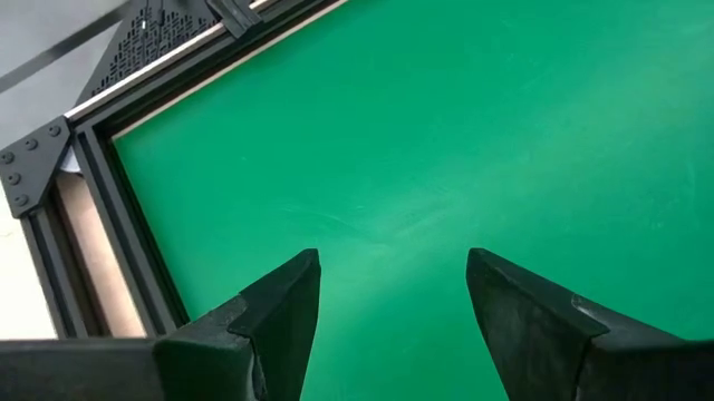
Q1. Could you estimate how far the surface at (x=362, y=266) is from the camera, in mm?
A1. About 246 mm

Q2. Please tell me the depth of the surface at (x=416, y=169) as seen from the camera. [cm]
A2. About 25.8 cm

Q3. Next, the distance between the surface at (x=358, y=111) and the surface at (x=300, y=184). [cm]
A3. About 7.1 cm

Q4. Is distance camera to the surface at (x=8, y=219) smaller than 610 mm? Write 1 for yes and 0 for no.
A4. 1

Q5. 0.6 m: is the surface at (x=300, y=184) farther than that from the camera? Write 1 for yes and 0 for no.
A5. 0

